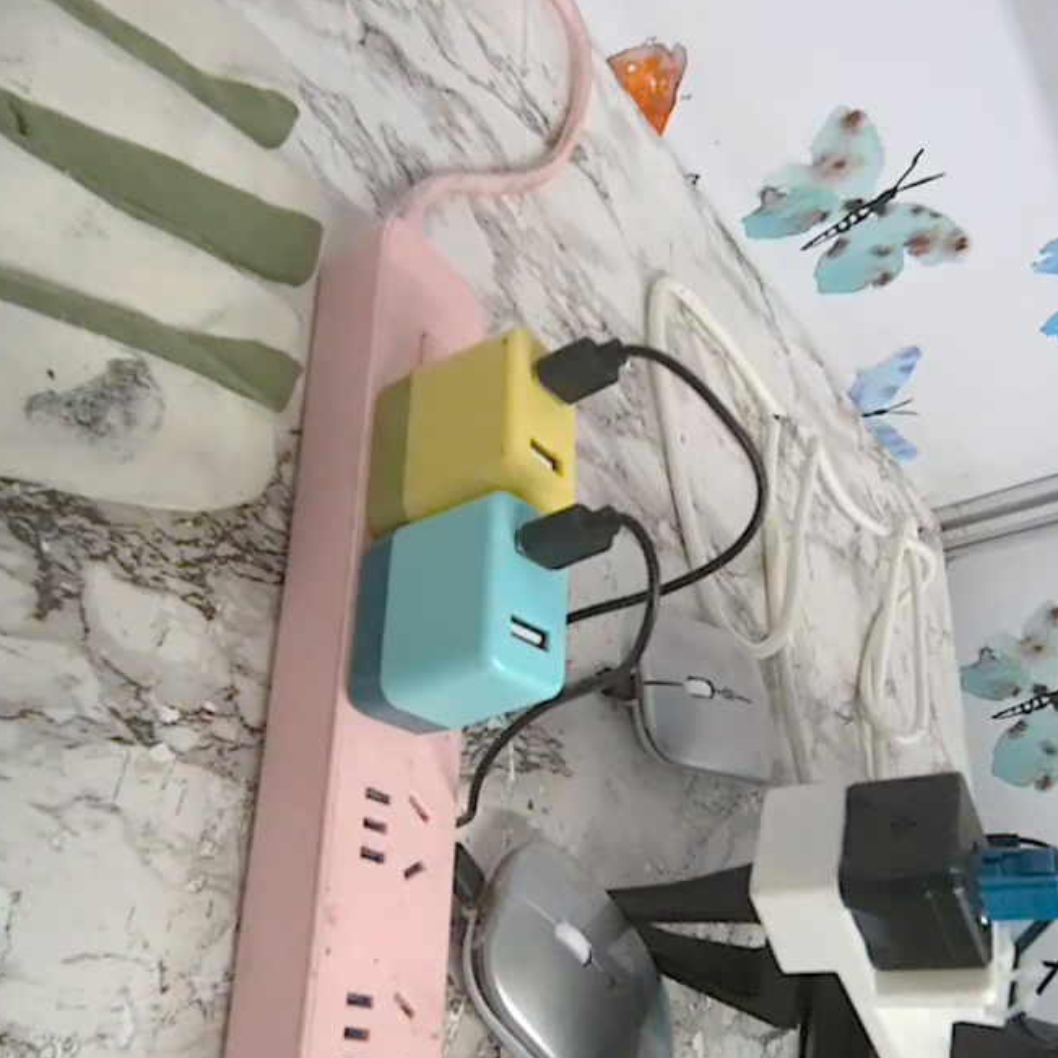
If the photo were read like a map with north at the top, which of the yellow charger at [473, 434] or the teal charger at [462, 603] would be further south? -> the teal charger
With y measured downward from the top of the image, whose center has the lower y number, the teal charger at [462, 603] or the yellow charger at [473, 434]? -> the yellow charger
